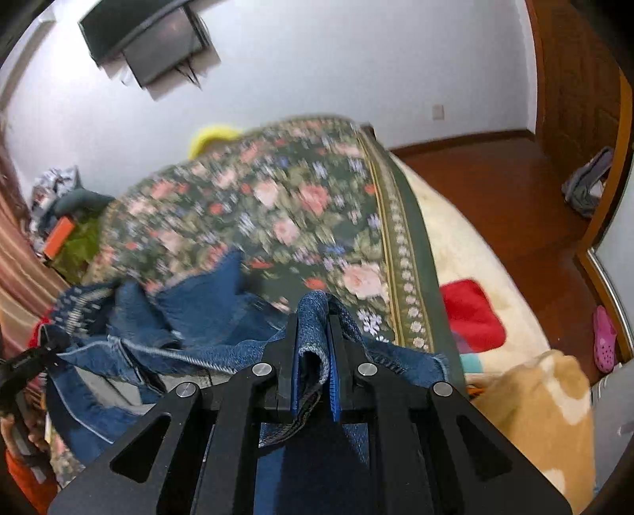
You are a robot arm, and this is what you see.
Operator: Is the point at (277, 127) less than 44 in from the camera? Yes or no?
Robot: yes
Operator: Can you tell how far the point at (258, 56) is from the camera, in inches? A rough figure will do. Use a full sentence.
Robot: The depth of the point at (258, 56) is 33 in.
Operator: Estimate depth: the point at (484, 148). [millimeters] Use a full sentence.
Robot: The depth of the point at (484, 148) is 1165 mm.
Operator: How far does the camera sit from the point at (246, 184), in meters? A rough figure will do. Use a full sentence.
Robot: From the lens, the point at (246, 184) is about 0.40 m away.
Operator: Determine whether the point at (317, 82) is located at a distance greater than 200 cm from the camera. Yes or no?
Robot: no
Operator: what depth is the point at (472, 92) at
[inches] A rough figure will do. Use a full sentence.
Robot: The distance from the camera to the point at (472, 92) is 38 in.
